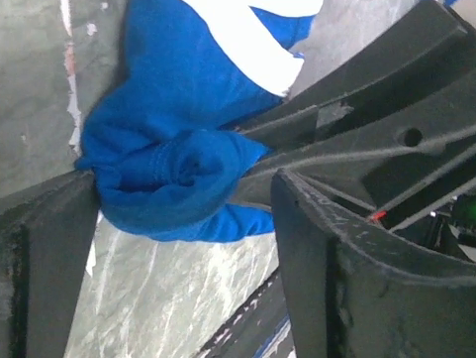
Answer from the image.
Operator: How far does the blue cloth located at [165, 157] sit to either side of the jaws (meters)?
Robot: 0.005 left
